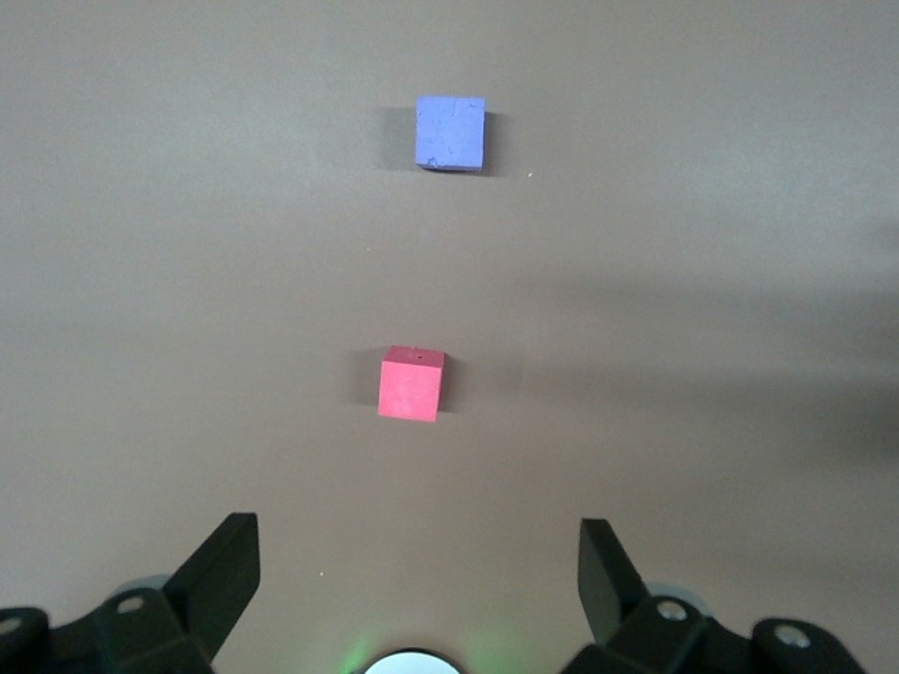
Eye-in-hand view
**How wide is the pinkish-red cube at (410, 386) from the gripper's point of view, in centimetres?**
around 6.5 cm

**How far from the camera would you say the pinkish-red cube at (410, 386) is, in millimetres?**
around 550 mm

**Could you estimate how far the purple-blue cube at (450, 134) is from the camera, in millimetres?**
around 488 mm

